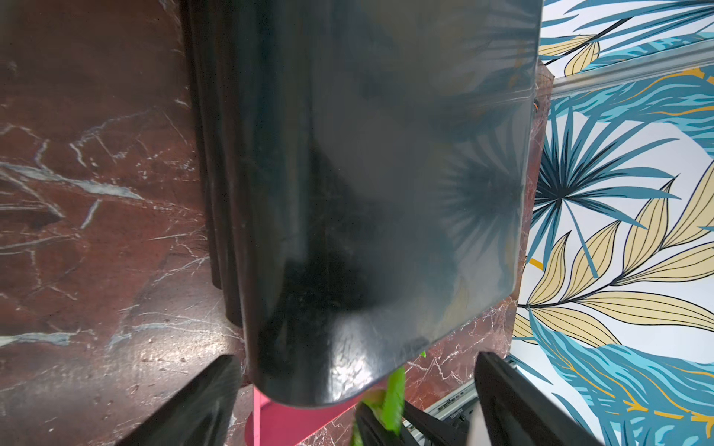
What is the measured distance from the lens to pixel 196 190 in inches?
8.42

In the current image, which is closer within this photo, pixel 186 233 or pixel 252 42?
pixel 252 42

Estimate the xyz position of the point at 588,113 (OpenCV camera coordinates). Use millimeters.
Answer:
(593, -259, 634)

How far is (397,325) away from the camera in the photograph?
11.1 centimetres

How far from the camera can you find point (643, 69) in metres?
0.549

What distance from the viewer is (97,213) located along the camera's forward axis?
0.181 metres

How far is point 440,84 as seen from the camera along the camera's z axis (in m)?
0.114

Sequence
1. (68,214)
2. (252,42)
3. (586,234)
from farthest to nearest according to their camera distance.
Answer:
(586,234), (68,214), (252,42)

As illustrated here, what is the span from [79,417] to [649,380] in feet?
3.023

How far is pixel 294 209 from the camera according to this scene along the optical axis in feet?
0.283

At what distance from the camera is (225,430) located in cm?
8.8

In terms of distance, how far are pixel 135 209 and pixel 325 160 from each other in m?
0.192

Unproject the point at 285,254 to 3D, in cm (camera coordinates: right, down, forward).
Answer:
(-2.5, 1.0, 8.7)

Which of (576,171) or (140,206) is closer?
(140,206)

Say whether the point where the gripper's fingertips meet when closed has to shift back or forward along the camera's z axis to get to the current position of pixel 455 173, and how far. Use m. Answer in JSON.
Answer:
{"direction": "forward", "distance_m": 0.032}

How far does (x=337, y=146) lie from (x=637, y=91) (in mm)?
843

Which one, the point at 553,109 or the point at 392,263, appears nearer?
the point at 392,263

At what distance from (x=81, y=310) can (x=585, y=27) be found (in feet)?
2.712

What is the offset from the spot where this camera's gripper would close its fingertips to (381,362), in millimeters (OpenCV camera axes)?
(11, 5, 11)

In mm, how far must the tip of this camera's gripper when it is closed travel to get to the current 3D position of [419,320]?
39

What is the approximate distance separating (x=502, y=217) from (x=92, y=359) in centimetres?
31.2

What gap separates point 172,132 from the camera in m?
0.200

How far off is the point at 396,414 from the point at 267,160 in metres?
0.205

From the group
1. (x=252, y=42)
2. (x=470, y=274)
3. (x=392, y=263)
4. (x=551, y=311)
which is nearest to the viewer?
(x=252, y=42)

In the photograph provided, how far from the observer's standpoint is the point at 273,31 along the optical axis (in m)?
0.081

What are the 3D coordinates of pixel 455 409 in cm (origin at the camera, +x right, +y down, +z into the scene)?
(21.7, 38.3, 54.2)

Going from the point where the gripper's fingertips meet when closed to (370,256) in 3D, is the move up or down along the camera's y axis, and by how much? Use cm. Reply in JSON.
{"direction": "up", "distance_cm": 3.8}
